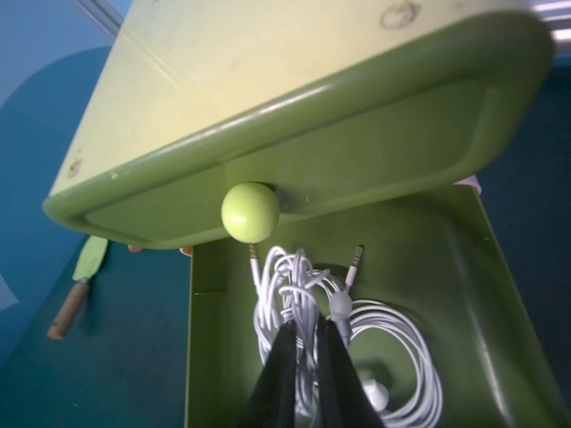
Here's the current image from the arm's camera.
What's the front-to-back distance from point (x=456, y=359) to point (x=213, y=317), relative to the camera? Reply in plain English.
Behind point (x=456, y=359), at a greater camera distance, sits point (x=213, y=317), by 5.5 cm.
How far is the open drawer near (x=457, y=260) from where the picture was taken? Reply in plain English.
The open drawer near (x=457, y=260) sits 15.3 cm from the camera.
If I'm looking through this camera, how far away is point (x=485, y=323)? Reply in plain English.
From where the picture was taken, point (x=485, y=323) is about 13.8 cm away.
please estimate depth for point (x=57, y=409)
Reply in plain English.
By my estimate, point (x=57, y=409) is 39.2 cm from the camera.
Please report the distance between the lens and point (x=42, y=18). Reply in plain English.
By my estimate, point (x=42, y=18) is 45.5 cm from the camera.
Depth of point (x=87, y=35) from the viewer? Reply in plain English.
Point (x=87, y=35) is at a depth of 50.5 cm.
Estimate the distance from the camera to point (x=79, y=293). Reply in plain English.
Point (x=79, y=293) appears at a camera distance of 44.9 cm.
